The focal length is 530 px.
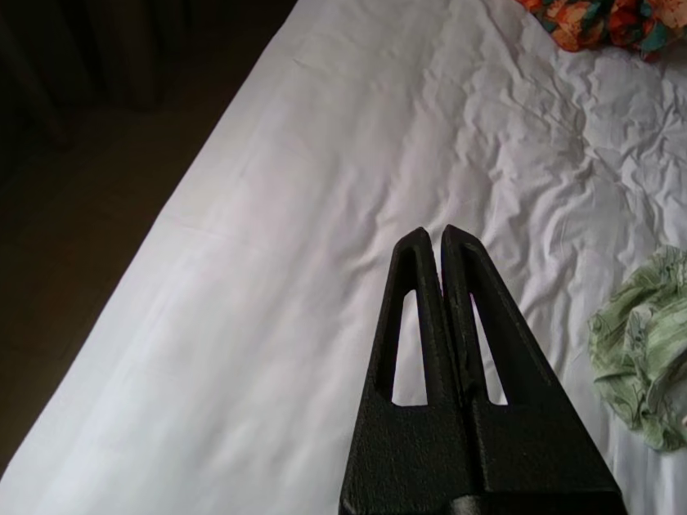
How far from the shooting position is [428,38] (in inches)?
30.90

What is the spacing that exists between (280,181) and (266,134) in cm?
7.2

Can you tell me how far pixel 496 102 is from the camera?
744 millimetres

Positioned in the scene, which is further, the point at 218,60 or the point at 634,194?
the point at 218,60

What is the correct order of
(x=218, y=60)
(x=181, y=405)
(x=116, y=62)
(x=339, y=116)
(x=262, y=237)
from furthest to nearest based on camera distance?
(x=218, y=60) > (x=116, y=62) > (x=339, y=116) > (x=262, y=237) > (x=181, y=405)

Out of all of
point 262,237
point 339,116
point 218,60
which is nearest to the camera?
point 262,237

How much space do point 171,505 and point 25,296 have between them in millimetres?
847

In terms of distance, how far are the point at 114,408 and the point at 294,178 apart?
0.313 m

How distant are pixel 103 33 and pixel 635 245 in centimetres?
108.8

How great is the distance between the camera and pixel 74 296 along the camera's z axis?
1140mm

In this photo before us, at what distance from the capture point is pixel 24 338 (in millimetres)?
1087

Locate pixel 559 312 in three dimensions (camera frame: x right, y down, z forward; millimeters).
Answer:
(256, 65, 601)

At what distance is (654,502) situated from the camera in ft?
1.664

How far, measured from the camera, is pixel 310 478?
482 mm

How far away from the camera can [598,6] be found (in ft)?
2.537

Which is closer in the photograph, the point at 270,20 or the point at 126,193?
the point at 126,193

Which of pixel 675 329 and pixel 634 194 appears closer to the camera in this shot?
pixel 675 329

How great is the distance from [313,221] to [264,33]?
1164 mm

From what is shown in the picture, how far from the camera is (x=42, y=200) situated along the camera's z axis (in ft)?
4.065

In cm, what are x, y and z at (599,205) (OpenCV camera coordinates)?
(34.7, -7.1, 68.2)

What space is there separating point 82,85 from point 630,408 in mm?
1306

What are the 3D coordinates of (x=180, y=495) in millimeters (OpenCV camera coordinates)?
(-141, 207, 463)

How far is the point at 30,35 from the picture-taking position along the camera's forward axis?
1.155m
